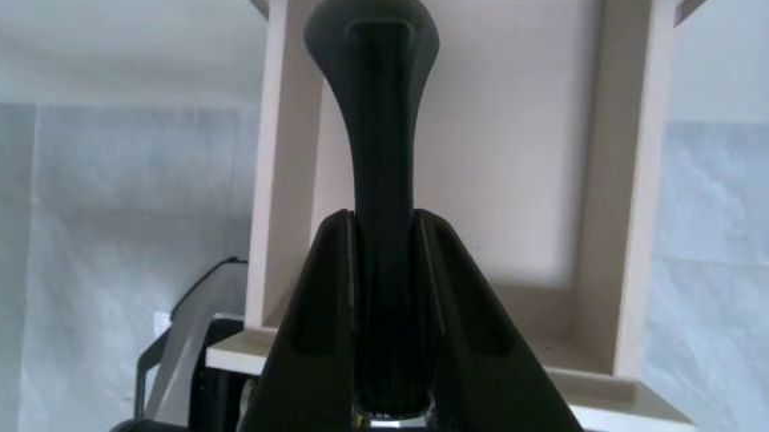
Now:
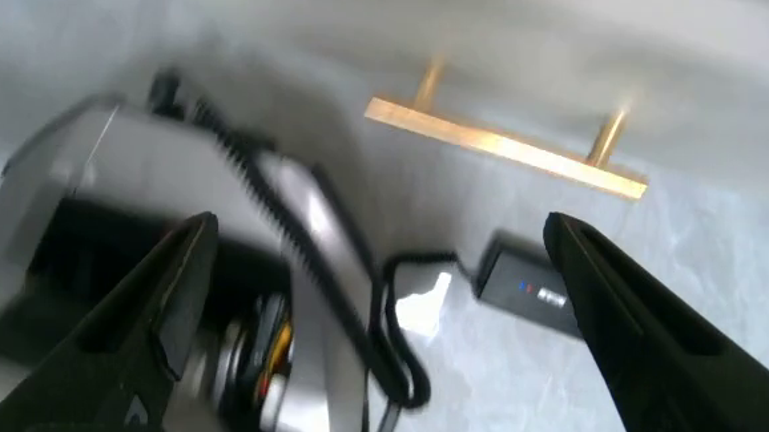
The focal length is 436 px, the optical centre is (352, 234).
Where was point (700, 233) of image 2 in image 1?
[668, 331]
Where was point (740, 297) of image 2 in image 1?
[726, 377]
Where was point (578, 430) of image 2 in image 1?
out of view
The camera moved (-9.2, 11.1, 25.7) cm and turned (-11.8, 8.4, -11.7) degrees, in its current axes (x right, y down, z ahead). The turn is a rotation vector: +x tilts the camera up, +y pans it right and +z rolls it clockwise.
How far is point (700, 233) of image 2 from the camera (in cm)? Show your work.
Match in image 1: (668, 331)
Lens distortion: small
Corrected for the turn = (668, 331) rotated by (11.8, -8.4, 11.7) degrees = (557, 284)
Shift in x = 557 - 700 = -143 px
Pixels from centre = 557 - 352 = 205 px
Depth = (focal length * move right - pixels from centre * move ahead) / shift = (436 * (-9.2) - 205 * 25.7) / (-143) = (-4011.2 - 5268.5) / (-143) = -9279.7 / (-143) = 64.9 cm
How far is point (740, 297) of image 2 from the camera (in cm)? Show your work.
Match in image 1: (726, 377)
Lens distortion: small
Corrected for the turn = (726, 377) rotated by (11.8, -8.4, 11.7) degrees = (589, 329)
Shift in x = 589 - 740 = -151 px
Pixels from centre = 589 - 352 = 237 px
Depth = (focal length * move right - pixels from centre * move ahead) / shift = (436 * (-9.2) - 237 * 25.7) / (-151) = (-4011.2 - 6090.9) / (-151) = -10102.1 / (-151) = 66.9 cm
